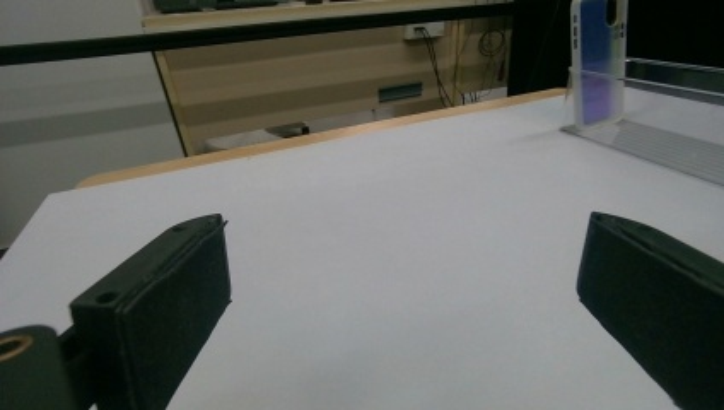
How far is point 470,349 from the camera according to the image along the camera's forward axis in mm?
188

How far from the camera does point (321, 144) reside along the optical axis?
45.6 cm

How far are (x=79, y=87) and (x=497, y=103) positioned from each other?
127.4cm

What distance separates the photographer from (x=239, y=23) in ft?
4.056

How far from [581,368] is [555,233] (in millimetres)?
117

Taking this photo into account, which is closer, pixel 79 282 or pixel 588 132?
pixel 79 282

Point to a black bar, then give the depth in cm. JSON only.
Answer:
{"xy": [258, 35], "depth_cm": 103.0}

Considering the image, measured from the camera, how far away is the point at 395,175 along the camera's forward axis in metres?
0.369

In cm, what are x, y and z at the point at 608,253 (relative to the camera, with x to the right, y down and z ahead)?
(5.7, 1.1, 8.5)

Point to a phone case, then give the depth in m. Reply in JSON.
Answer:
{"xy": [600, 58], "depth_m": 0.424}

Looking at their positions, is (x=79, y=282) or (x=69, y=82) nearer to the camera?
(x=79, y=282)

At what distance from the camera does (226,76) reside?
1.337 metres

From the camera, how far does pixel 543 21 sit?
4.270 feet

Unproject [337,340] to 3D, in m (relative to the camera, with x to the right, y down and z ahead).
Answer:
(-0.014, 0.073, 0.198)

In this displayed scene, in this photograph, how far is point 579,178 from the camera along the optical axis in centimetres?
34.0

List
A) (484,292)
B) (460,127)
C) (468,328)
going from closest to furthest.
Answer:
(468,328) < (484,292) < (460,127)

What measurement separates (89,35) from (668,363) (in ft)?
4.801

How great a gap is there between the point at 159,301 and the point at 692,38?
1.317 metres

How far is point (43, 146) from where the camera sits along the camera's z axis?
3.913 ft

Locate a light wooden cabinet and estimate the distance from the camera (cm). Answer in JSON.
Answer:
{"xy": [326, 87], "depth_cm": 149.6}

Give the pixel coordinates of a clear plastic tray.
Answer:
(675,144)
